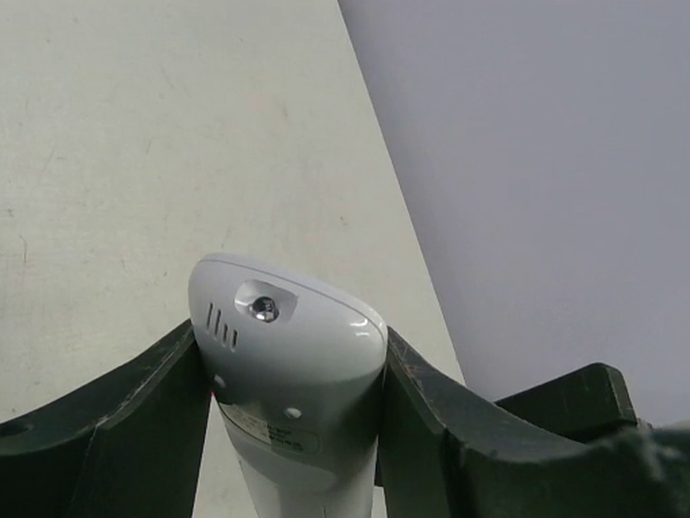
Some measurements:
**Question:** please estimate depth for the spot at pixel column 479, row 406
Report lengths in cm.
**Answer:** about 8.9 cm

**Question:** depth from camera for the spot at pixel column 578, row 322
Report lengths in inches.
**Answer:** about 28.0 in

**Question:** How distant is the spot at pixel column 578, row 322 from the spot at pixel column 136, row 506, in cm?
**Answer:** about 71.7 cm

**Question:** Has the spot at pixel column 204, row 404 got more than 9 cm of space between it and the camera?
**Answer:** yes

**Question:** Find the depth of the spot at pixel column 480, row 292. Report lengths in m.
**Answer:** about 0.781 m

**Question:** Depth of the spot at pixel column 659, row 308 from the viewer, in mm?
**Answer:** about 663 mm

